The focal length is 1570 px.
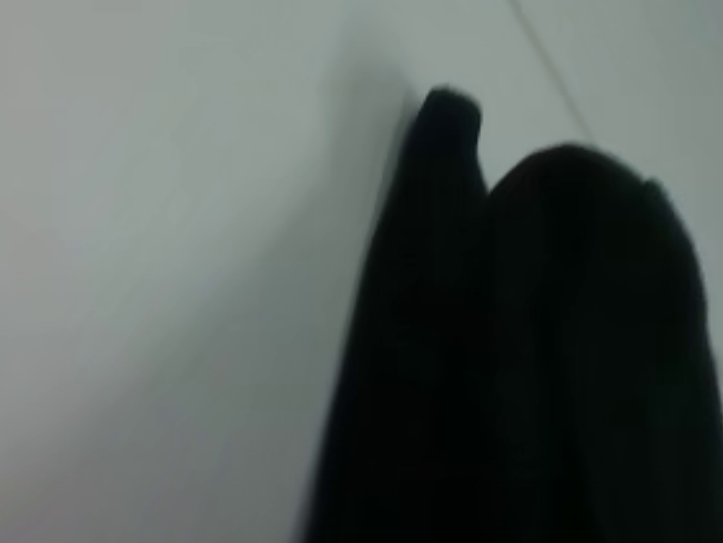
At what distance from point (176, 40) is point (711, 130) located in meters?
0.324

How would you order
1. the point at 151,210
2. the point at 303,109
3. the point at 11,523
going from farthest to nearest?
1. the point at 303,109
2. the point at 151,210
3. the point at 11,523

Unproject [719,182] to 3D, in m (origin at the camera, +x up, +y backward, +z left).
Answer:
(0.029, -0.518, -0.118)

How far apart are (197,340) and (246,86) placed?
0.053 metres

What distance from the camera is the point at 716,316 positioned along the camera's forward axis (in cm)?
46.3

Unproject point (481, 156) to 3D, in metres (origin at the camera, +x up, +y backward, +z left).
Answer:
(0.025, -0.341, -0.026)

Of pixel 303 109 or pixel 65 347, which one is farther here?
pixel 303 109

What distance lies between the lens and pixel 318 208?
26.9 cm

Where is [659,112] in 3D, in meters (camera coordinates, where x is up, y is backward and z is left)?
(0.049, -0.479, -0.091)

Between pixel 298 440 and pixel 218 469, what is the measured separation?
0.024m

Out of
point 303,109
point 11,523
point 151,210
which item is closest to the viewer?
point 11,523

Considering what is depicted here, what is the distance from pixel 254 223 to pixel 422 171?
62mm

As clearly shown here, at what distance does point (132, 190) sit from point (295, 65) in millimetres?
64

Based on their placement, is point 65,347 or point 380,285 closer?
point 65,347

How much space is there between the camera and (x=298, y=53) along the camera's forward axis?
279 mm

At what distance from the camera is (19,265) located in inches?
7.67

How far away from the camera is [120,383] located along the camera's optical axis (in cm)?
20.6

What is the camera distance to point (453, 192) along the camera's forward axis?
30.2cm

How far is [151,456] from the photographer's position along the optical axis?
8.18 inches

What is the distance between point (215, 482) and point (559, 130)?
200 millimetres

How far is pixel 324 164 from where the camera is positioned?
27.6 centimetres

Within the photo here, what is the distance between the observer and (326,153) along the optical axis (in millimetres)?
277
